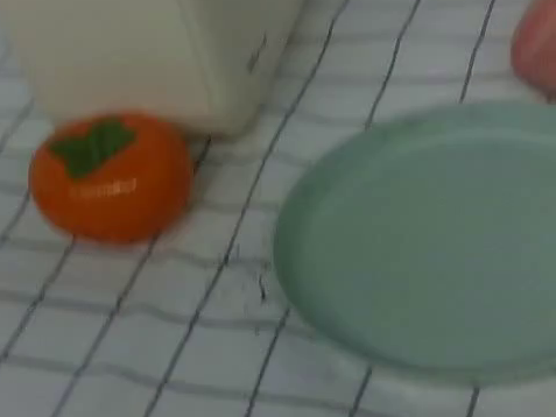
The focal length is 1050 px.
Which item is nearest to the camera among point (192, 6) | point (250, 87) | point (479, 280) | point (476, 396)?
point (476, 396)

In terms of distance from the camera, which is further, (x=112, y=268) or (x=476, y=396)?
(x=112, y=268)

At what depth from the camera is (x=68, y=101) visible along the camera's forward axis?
59.8 centimetres

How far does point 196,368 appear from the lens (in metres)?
0.50

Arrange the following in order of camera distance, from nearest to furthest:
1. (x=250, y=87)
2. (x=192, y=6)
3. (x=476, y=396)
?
(x=476, y=396) < (x=192, y=6) < (x=250, y=87)

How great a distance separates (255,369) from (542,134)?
19.4cm

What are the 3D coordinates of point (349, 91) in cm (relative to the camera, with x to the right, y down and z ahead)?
(4.2, -6.9, 63.3)

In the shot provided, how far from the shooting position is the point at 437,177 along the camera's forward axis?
553 mm

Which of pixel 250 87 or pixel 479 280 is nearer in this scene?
pixel 479 280

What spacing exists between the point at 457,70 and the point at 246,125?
126mm

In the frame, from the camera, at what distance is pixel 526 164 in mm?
543

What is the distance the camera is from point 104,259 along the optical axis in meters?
0.57

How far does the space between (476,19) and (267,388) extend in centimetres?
28.9

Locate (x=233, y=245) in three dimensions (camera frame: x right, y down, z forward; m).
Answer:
(-0.023, 0.019, 0.557)

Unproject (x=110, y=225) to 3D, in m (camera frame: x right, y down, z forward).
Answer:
(-0.087, 0.009, 0.542)

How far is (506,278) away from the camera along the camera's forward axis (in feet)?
1.62

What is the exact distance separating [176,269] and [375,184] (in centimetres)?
11.4

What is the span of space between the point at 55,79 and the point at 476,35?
24.9 cm

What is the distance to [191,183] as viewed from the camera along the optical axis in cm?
57.4

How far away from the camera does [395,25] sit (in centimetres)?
67.2

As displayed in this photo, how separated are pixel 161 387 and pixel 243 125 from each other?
0.17 m

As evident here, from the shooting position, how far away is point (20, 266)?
1.920 ft

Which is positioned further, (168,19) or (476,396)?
(168,19)
